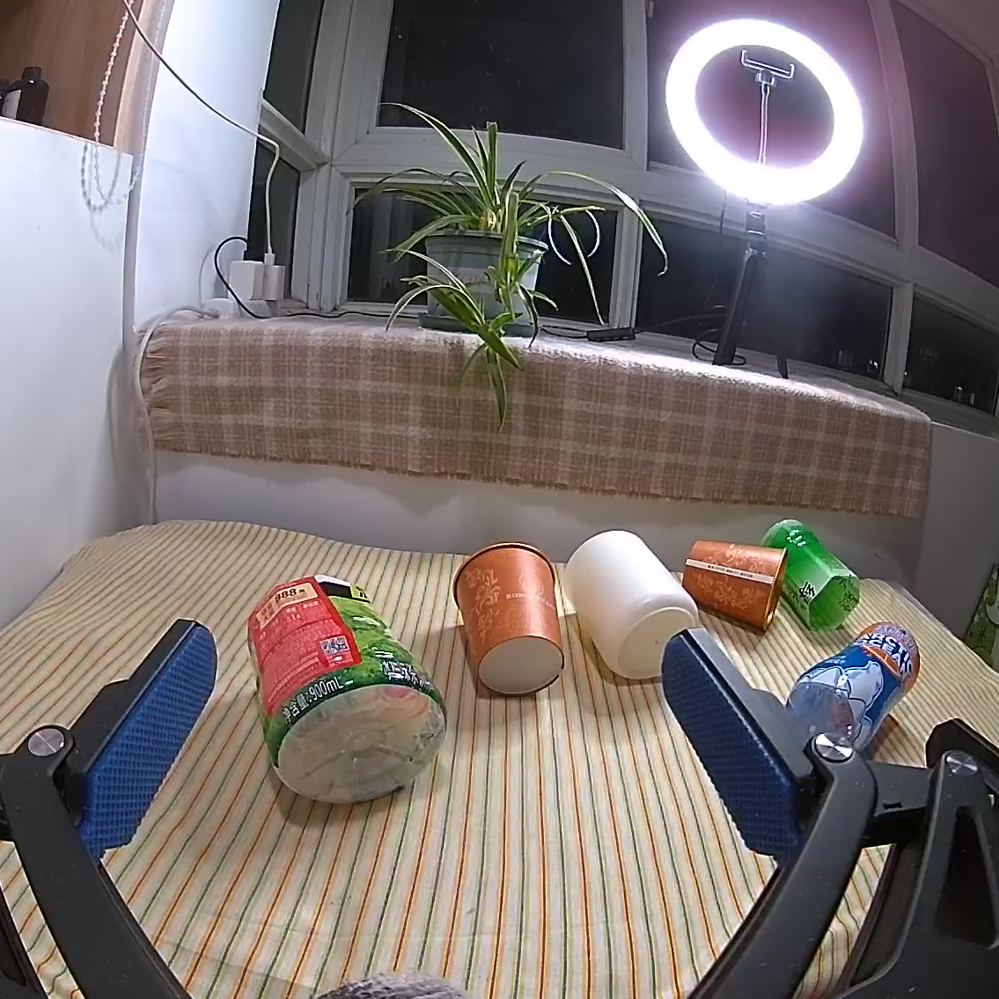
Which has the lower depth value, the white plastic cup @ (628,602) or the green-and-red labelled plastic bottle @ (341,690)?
green-and-red labelled plastic bottle
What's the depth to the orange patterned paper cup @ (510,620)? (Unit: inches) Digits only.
12.1
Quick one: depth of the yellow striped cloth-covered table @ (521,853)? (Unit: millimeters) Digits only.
201
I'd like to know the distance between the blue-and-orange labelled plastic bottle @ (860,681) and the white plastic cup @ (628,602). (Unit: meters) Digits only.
0.159
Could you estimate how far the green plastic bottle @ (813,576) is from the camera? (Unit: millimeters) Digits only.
384
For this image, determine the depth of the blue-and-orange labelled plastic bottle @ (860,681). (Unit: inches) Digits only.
8.7
